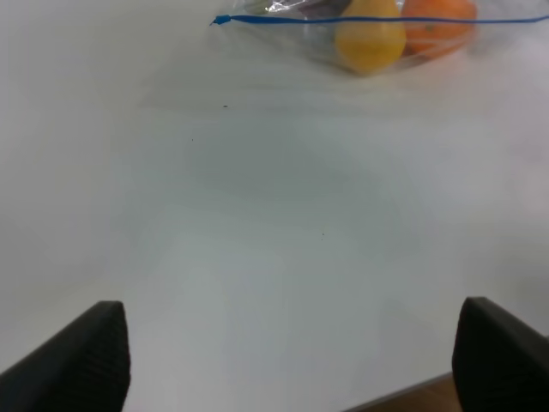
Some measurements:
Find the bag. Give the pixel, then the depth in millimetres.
column 360, row 26, 468 mm

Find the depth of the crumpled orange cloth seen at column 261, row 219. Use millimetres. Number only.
no crumpled orange cloth visible

